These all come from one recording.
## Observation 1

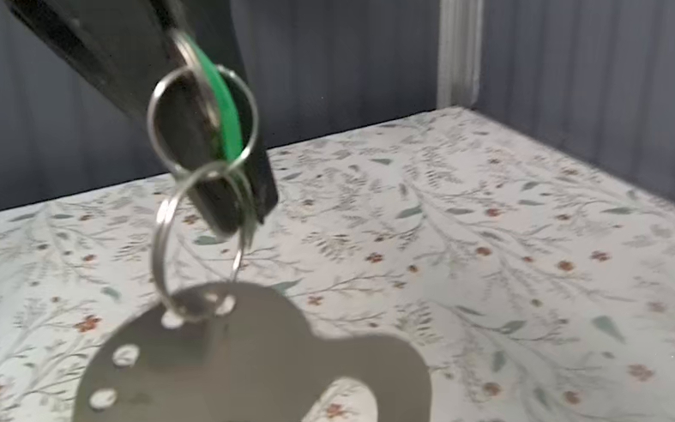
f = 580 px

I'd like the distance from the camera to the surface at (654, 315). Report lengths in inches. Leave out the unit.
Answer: 18.7
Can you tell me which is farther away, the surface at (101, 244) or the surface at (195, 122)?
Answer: surface at (101, 244)
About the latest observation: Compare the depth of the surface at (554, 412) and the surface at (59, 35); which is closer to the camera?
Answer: surface at (59, 35)
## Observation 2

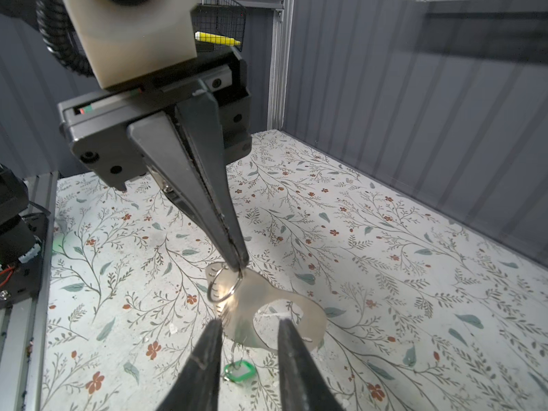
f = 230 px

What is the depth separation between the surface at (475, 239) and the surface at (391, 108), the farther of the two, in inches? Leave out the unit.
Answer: 4.2
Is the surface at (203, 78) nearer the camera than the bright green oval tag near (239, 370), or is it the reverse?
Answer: surface at (203, 78)
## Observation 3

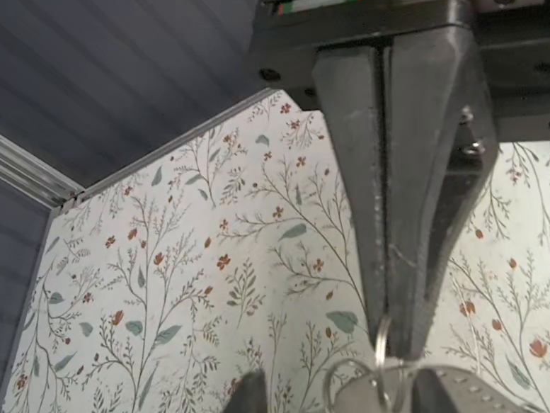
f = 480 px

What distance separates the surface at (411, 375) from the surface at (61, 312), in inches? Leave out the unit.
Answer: 25.1
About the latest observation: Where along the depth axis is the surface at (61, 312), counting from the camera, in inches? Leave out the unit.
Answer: 26.9
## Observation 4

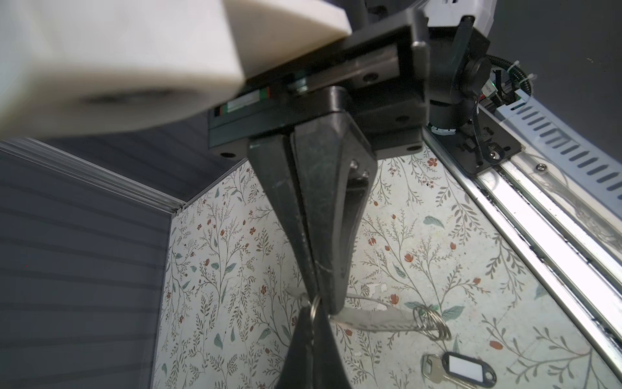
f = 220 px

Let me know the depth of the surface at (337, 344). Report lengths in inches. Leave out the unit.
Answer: 12.5
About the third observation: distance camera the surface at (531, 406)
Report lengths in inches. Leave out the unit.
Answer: 13.1
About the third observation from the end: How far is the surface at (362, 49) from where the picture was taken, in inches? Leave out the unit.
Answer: 23.8
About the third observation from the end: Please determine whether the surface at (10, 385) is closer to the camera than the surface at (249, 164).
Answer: yes
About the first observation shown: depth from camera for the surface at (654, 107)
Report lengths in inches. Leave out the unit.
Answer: 26.0
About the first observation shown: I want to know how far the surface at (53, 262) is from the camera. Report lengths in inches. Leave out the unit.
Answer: 22.6
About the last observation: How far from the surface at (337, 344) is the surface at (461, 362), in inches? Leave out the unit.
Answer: 6.0
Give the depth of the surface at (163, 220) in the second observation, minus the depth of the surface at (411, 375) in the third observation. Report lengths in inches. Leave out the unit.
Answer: 12.9
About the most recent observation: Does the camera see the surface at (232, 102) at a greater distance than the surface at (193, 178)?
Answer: no
